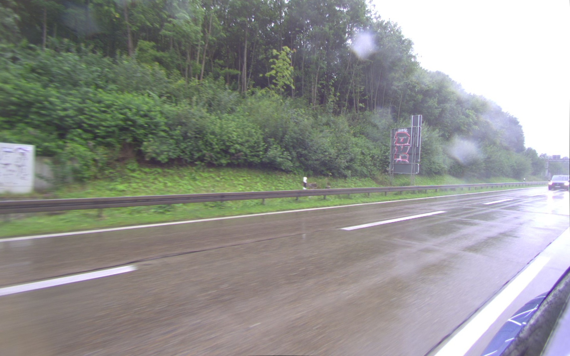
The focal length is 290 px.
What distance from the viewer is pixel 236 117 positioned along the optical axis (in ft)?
65.0

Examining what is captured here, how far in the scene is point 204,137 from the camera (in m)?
15.7

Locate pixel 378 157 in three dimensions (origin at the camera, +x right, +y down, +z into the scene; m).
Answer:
(8.75, -1.50, 26.63)

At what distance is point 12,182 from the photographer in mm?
9934

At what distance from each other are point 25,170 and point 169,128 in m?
6.00

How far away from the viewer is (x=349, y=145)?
2315cm

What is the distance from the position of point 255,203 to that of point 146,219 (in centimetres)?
452

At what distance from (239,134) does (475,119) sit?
53.3 metres

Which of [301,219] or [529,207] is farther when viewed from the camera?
[529,207]

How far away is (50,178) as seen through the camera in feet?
38.6

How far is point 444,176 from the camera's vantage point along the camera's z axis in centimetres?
3485

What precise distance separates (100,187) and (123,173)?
4.67ft

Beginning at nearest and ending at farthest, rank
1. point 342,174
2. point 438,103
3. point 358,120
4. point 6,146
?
point 6,146 → point 342,174 → point 358,120 → point 438,103

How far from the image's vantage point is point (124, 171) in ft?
42.3

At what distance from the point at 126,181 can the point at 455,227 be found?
1230 centimetres

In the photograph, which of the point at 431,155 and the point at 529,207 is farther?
the point at 431,155

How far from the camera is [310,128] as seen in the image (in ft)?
78.0

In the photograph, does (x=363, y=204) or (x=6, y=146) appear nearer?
(x=6, y=146)

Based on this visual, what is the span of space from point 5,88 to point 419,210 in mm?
16950

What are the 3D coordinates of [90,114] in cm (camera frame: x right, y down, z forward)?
(-818, -247, 1266)

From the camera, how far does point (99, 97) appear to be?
43.8 ft

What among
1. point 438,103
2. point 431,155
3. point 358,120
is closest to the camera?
point 358,120

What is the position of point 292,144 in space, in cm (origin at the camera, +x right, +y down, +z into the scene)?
(75, -197, 1982)
